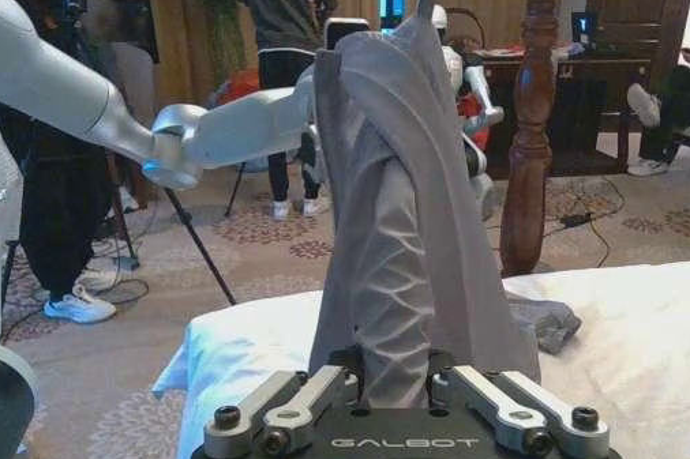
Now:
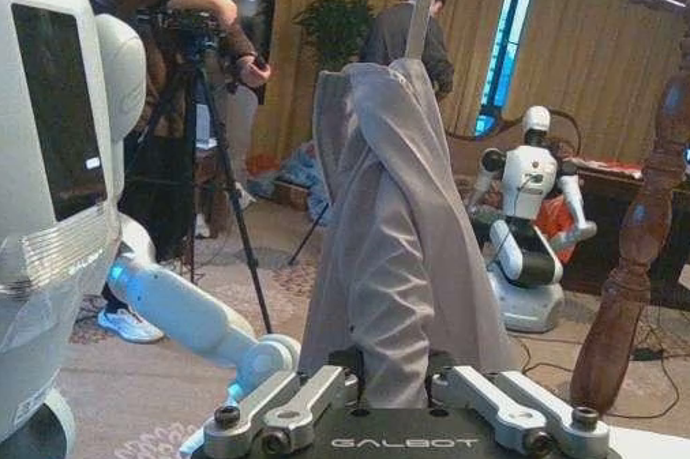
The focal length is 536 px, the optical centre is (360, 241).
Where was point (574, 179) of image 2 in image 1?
[479, 69]
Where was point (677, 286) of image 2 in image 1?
[595, 154]
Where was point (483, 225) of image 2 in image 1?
hidden
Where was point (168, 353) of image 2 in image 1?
[126, 324]
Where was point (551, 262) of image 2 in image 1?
[474, 154]
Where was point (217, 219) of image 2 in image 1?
[142, 190]
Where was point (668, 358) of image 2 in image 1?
[596, 219]
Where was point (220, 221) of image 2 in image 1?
[146, 191]
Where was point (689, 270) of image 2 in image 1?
[603, 137]
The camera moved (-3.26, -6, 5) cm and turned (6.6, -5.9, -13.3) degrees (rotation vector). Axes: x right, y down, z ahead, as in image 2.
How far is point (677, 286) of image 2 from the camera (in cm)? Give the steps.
In image 1: (595, 154)
Lens distortion: small
Without the rotation = (595, 154) rotated by (-6.6, 5.9, 13.3) degrees = (669, 278)
Parallax in x = 669 − 677 = -8 px, too small to triangulate
Estimated depth ≈ 383.4 cm
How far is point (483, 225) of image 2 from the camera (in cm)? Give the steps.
In image 1: hidden, so can't triangulate
Estimated depth ≈ 295.9 cm
